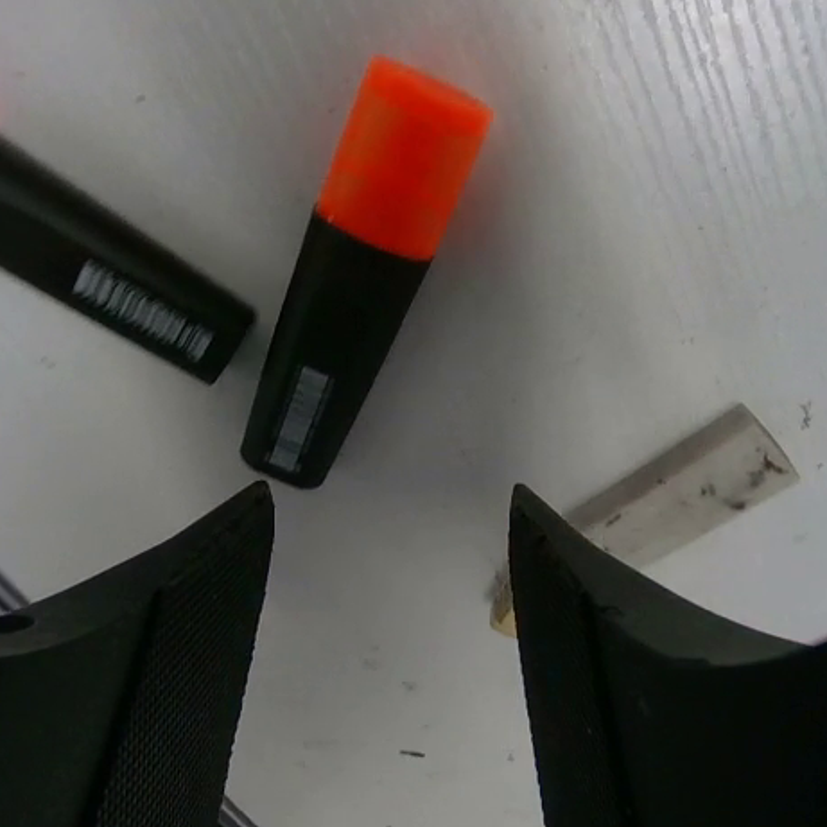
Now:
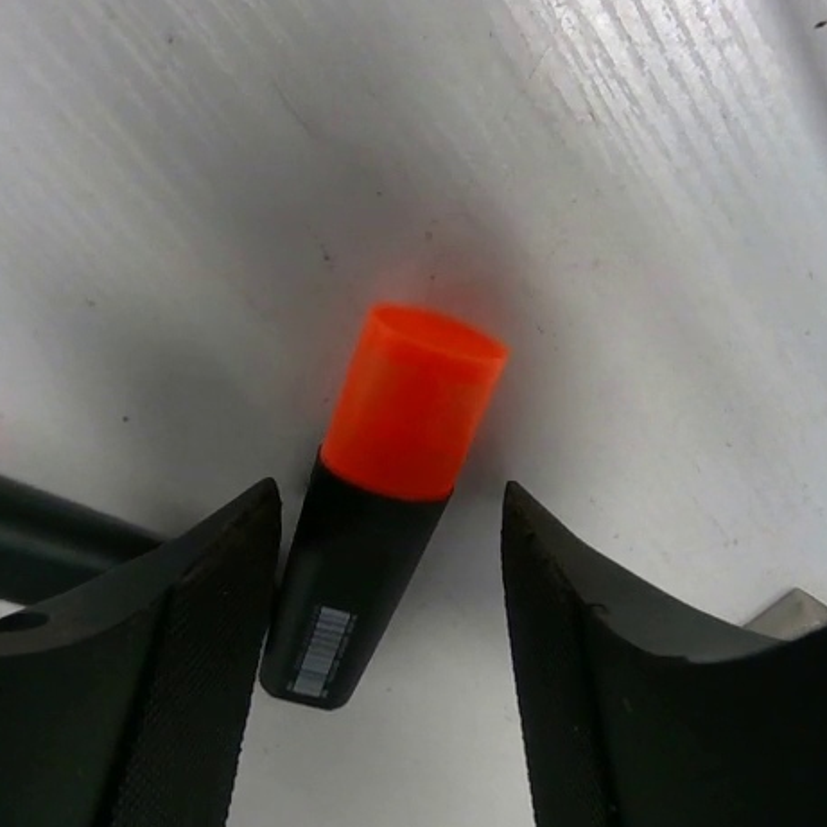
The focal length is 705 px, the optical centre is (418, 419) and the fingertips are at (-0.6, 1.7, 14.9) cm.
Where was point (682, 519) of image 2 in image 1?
[646, 305]
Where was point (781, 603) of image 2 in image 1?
[725, 418]
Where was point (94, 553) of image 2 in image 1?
[92, 235]
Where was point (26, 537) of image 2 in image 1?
[27, 197]
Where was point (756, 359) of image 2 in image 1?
[740, 134]
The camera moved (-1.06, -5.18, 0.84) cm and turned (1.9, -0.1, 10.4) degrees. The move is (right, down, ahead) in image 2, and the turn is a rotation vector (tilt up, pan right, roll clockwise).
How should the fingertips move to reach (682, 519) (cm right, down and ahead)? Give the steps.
Same point in image 1: (646, 305)
Lens distortion: small
Without the rotation = (646, 305) rotated by (-1.9, 0.1, -10.4) degrees = (624, 290)
Disparity in y = 290 − 519 = -229 px
Pixels from centre = 290 − 419 = -129 px
Depth = (focal length × move down − pixels from centre × move ahead) / disparity = (705 × (-5.18) − (-129) × 0.84) / (-229) = (-3651.9 − (-108.36)) / (-229) = -3543.54 / (-229) = 15.5 cm
Right of the camera = (x − centre x) × depth / focal length = (682 − 418) × 15.5 / 705 = 5.8 cm
Down from the camera = (y − centre y) × depth / focal length = (519 − 419) × 15.5 / 705 = 2.2 cm
From the fingertips = (right, down, depth) − fingertips = (5.8, 2.2, 15.5) − (-0.6, 1.7, 14.9) = (6.4, 0.5, 0.6) cm
Between the fingers? no
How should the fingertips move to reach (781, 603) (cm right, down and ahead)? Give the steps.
Same point in image 1: (725, 418)
Lens distortion: small
Without the rotation = (725, 418) rotated by (-1.9, 0.1, -10.4) degrees = (723, 386)
Disparity in y = 386 − 603 = -217 px
Pixels from centre = 386 − 419 = -33 px
Depth = (focal length × move down − pixels from centre × move ahead) / disparity = (705 × (-5.18) − (-33) × 0.84) / (-217) = (-3651.9 − (-27.72)) / (-217) = -3624.18 / (-217) = 16.7 cm
Right of the camera = (x − centre x) × depth / focal length = (781 − 418) × 16.7 / 705 = 8.6 cm
Down from the camera = (y − centre y) × depth / focal length = (603 − 419) × 16.7 / 705 = 4.4 cm
From the fingertips = (right, down, depth) − fingertips = (8.6, 4.4, 16.7) − (-0.6, 1.7, 14.9) = (9.2, 2.7, 1.8) cm
Between the fingers? no
